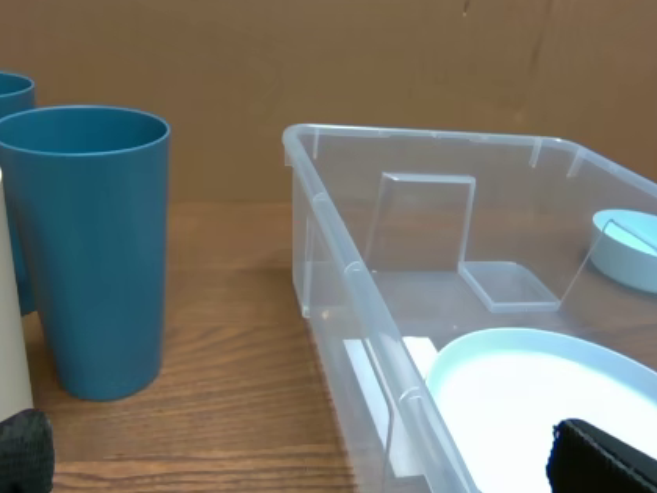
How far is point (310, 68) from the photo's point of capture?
560mm

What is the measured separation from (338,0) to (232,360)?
1.267 ft

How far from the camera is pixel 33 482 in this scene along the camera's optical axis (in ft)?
0.279

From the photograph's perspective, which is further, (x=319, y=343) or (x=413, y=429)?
(x=319, y=343)

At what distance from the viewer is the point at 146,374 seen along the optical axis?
0.326m

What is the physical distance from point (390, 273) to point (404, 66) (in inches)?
9.62

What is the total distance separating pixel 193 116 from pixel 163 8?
0.111 m

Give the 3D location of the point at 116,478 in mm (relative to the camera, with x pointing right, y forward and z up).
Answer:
(-116, 268, -126)

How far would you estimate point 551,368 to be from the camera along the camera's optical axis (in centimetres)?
35.8

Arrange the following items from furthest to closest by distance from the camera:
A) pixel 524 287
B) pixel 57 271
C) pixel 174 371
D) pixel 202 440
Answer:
1. pixel 524 287
2. pixel 174 371
3. pixel 202 440
4. pixel 57 271

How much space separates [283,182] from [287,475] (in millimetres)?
396

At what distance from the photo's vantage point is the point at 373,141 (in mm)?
432

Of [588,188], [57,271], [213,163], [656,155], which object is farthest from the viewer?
[656,155]

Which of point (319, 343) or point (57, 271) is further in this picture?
point (319, 343)

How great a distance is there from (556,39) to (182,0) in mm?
418

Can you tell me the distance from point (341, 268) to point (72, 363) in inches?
7.37

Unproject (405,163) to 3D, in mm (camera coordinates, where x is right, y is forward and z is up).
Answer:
(67, 448, 72)

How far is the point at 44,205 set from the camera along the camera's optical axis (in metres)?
0.243

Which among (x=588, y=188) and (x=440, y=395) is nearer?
(x=440, y=395)

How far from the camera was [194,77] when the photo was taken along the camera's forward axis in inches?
21.38

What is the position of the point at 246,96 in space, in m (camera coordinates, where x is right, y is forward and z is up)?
(-0.091, 0.563, 0.166)

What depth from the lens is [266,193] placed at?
0.623 metres

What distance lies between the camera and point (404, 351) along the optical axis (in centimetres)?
18.4
